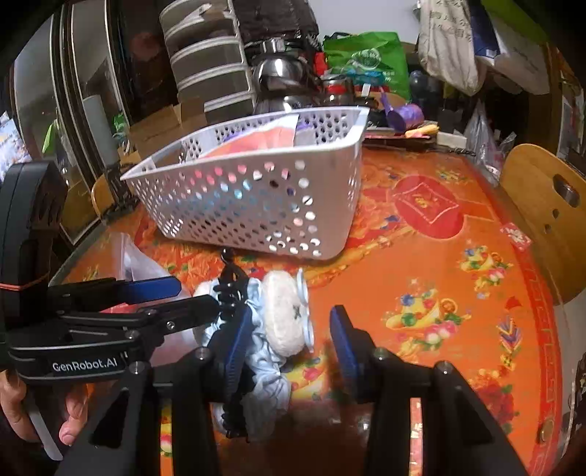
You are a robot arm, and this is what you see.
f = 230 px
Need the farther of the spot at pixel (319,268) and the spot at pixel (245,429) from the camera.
the spot at pixel (319,268)
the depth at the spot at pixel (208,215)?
~0.212 m
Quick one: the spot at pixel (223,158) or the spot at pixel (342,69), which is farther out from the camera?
the spot at pixel (342,69)
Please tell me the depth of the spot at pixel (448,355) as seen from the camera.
~0.129 m
